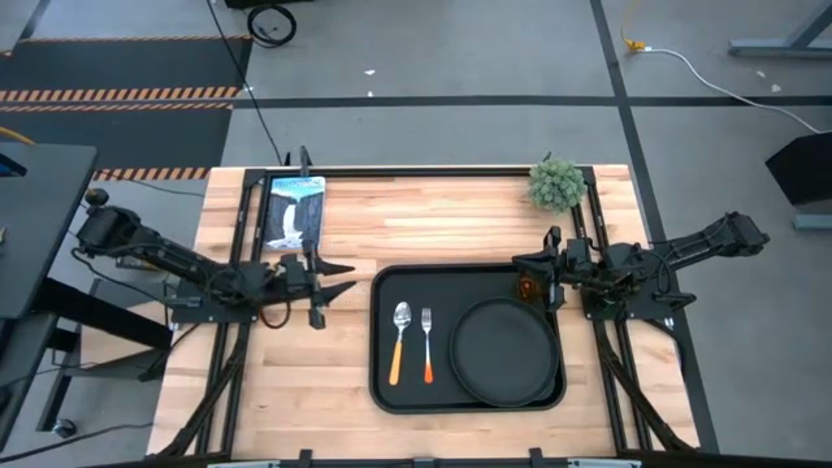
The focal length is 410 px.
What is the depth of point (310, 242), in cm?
83.9
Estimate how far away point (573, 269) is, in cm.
77.3
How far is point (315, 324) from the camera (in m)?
0.781
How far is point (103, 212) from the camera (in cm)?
73.2
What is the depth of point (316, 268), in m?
0.841
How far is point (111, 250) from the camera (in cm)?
71.5
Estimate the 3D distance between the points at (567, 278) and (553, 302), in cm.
7.6
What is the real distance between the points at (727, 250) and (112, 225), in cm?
117.8
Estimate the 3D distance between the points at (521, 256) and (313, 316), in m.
0.430
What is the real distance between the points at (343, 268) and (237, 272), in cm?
19.9
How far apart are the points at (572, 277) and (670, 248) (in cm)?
20.8
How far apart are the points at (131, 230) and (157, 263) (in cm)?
7.8
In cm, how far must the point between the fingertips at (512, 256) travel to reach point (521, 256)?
1.9
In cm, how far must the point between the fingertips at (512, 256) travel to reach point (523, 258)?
2.3
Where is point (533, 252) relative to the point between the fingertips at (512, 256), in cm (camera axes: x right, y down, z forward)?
4.2, -0.8, -0.2
